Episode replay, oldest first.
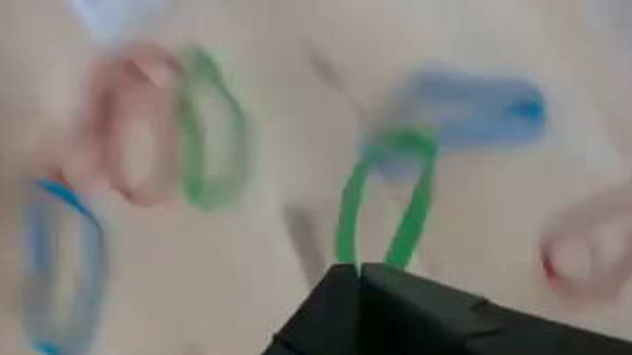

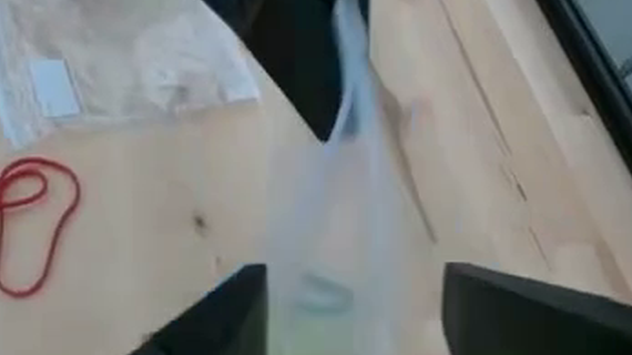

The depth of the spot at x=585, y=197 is 418mm.
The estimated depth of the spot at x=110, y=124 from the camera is 343mm.
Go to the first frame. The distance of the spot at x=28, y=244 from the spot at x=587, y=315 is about 235mm.
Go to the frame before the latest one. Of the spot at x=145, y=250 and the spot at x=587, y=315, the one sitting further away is the spot at x=145, y=250.
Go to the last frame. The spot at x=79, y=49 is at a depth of 365mm.
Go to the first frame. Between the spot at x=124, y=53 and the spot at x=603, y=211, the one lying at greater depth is the spot at x=124, y=53.
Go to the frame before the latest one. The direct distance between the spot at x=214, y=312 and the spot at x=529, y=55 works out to 177mm.
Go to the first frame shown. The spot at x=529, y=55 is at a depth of 266mm.
